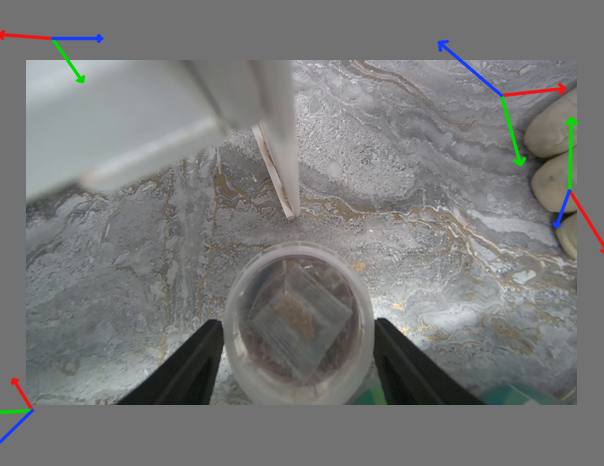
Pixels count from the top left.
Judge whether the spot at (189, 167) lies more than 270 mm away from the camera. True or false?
False.

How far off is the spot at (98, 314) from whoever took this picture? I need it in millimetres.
155

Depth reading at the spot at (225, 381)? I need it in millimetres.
146

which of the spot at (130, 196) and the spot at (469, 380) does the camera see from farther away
spot at (130, 196)

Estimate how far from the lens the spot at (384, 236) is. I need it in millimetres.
150

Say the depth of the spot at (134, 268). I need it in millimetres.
158

